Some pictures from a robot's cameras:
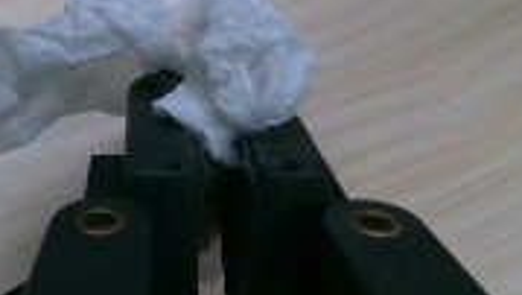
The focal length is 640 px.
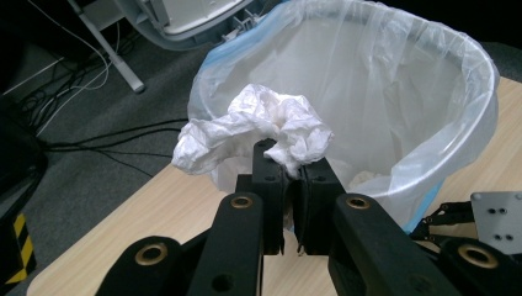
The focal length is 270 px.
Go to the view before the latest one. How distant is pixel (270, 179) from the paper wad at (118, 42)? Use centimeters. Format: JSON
{"answer_cm": 3.5}
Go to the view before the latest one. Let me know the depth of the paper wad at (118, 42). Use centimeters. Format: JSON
{"answer_cm": 9.9}
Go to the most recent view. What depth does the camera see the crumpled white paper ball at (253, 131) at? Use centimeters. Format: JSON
{"answer_cm": 11.0}
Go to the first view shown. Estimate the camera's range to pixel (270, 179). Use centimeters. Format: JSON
{"answer_cm": 8.4}
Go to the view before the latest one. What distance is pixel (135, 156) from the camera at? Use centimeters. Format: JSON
{"answer_cm": 8.3}
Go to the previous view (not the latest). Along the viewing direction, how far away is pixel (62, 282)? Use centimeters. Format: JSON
{"answer_cm": 6.3}
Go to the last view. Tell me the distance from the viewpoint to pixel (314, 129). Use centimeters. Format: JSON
{"answer_cm": 9.7}
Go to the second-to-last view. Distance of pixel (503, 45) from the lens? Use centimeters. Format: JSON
{"answer_cm": 16.8}
